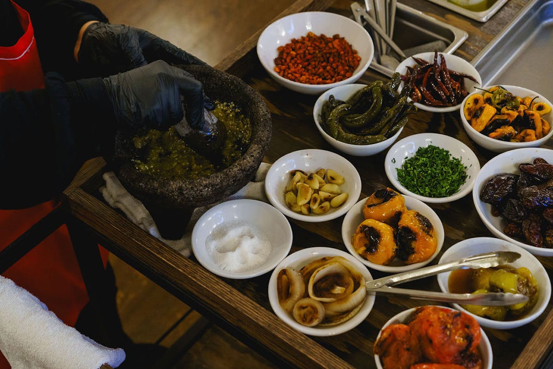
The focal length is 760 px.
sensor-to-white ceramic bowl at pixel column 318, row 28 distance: 1.16m
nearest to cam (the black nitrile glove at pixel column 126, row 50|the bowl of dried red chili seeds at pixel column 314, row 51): the black nitrile glove
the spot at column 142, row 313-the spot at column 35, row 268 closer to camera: the spot at column 35, row 268
